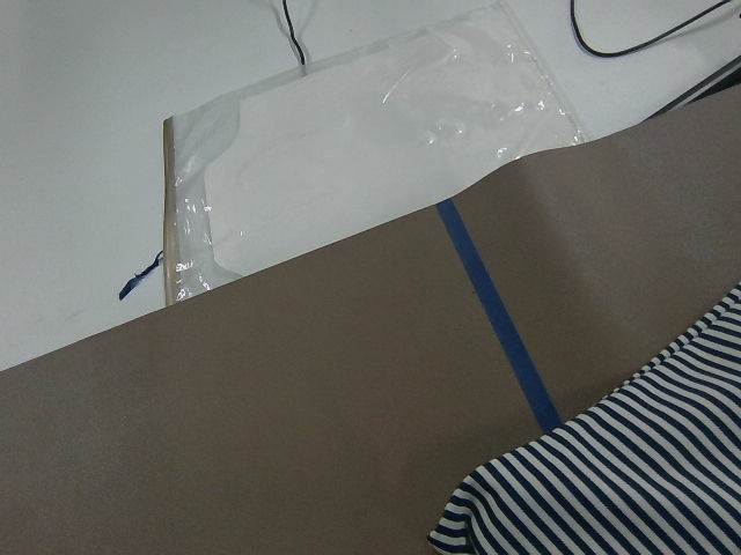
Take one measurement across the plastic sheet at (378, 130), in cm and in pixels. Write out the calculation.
True span ≈ 37.5 cm
Opposite edges: (166, 211), (542, 68)
Apparent span = √((542 − 166)² + (211 − 68)²) = 402 px
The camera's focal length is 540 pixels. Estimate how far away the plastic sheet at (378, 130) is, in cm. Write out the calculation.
Distance from the camera = focal length × true span / apparent span = 540 × 37.5 / 402 = 50.4 cm
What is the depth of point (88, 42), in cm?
67.5
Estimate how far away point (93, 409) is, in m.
0.311
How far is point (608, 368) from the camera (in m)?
0.257
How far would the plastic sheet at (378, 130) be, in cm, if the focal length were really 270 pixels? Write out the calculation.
Distance from the camera = focal length × true span / apparent span = 270 × 37.5 / 402 = 25.2 cm
